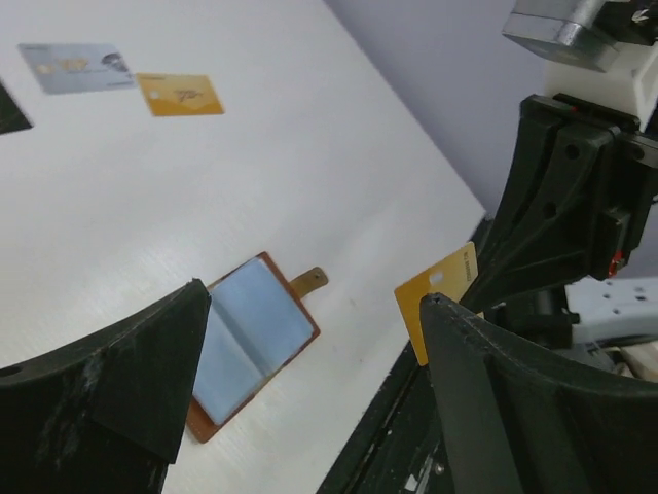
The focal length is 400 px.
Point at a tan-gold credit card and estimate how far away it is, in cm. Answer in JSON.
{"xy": [450, 277], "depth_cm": 23.3}
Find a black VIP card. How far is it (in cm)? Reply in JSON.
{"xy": [12, 118], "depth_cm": 33.0}
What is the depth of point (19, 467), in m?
0.062
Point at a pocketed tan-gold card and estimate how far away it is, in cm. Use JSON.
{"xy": [172, 95], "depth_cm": 43.1}
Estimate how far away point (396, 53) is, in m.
0.704
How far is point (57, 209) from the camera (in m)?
0.323
